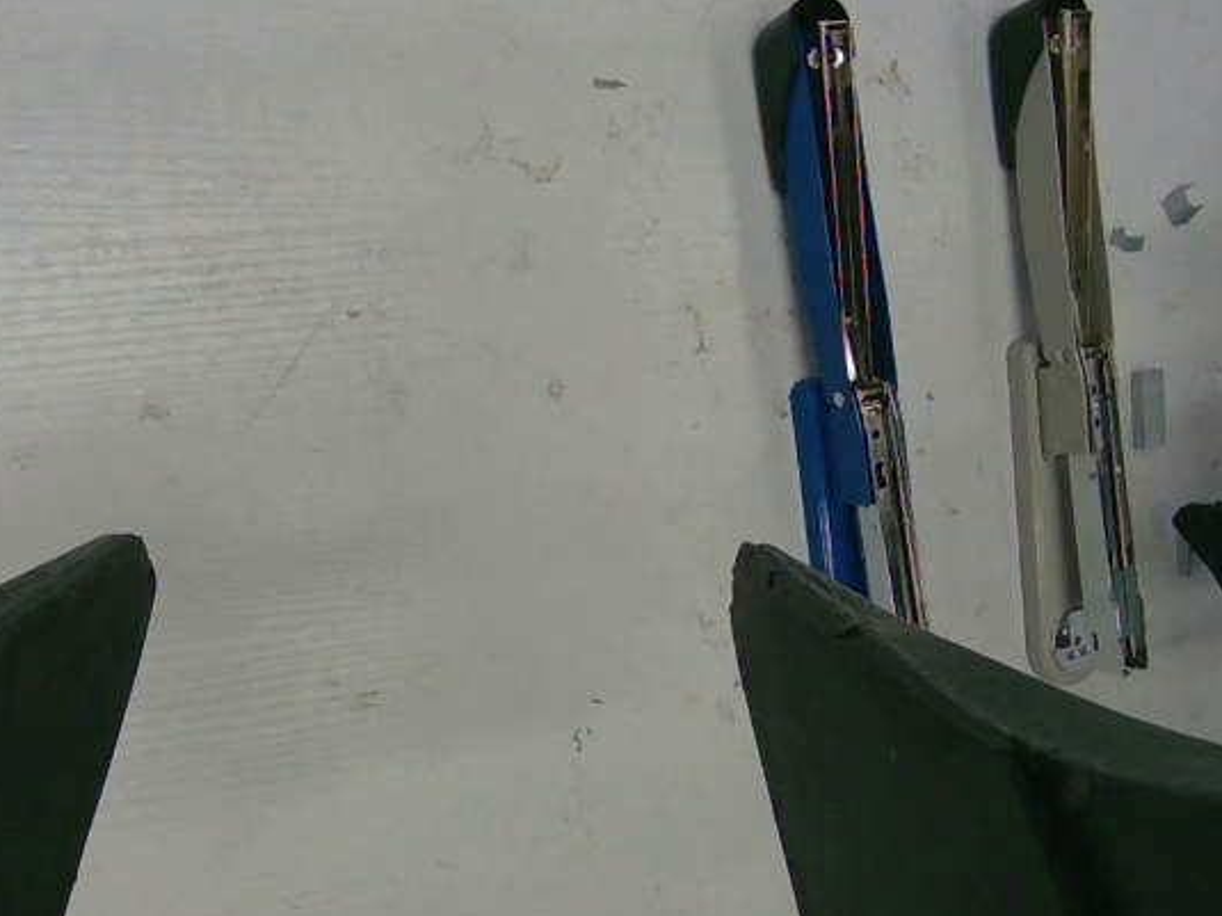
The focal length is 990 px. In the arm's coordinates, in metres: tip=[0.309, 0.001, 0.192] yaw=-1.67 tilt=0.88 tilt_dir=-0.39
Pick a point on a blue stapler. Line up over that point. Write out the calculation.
Blue stapler: pixel (850, 439)
Spot straight below the gripper: (277, 467)
Offset right in the picture ≈ 0.208 m
Offset up in the picture ≈ 0.009 m
Picture right, in the arm's axes = (cos(yaw), sin(yaw)) = (cos(-1.67), sin(-1.67)) = (-0.099, -0.995)
Picture up, in the arm's axes = (-sin(yaw), cos(yaw)) = (0.995, -0.099)
Move = offset right × picture right + offset up × picture up = 0.208 × (-0.099, -0.995) + 0.009 × (0.995, -0.099) = (-0.012, -0.208) m
New position = tip + move = (0.309, 0.001) + (-0.012, -0.208) = (0.297, -0.207) m
Length of the move = √((-0.012)² + (-0.208)²) = 0.208 m
Already lined up (within 0.02 m)? 0.208 ≥ 0.02, so no
